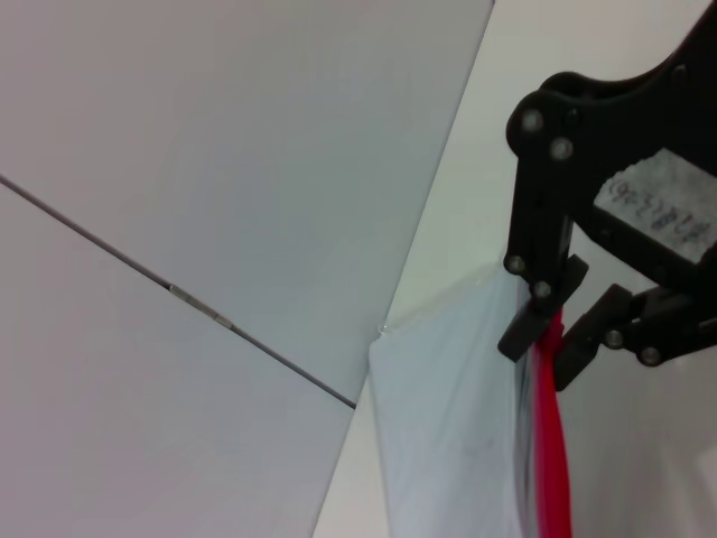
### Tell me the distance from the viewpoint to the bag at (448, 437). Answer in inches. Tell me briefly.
The bag at (448, 437) has a depth from the camera of 15.3 in.

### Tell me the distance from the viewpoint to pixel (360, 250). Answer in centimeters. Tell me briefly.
The camera sees pixel (360, 250) at a depth of 47.4 cm.

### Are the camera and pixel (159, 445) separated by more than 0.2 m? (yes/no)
Yes

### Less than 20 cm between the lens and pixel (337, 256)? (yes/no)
No

